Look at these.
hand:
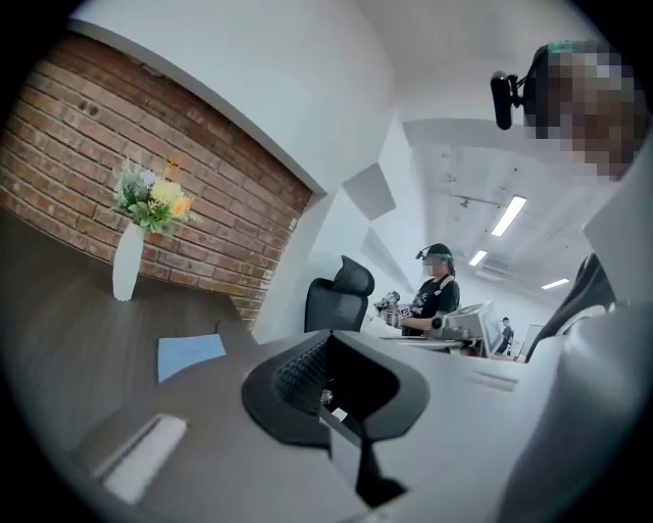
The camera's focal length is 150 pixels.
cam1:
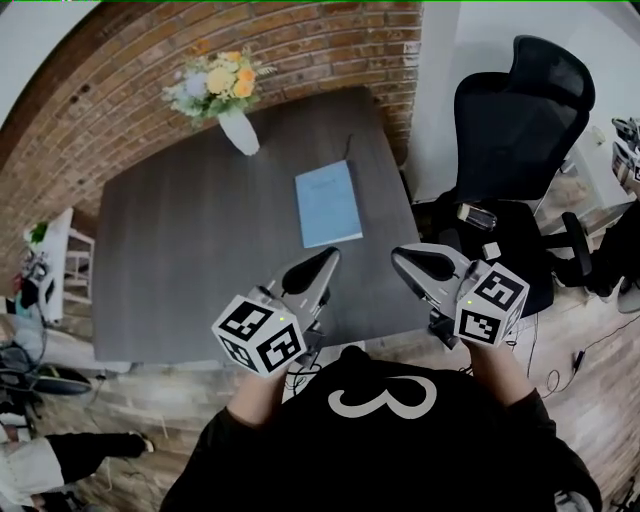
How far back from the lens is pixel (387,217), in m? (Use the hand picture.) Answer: 1.290
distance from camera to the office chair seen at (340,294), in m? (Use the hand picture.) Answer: 0.742
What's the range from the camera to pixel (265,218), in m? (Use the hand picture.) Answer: 0.696
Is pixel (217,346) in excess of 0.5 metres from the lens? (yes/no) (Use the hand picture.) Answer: no
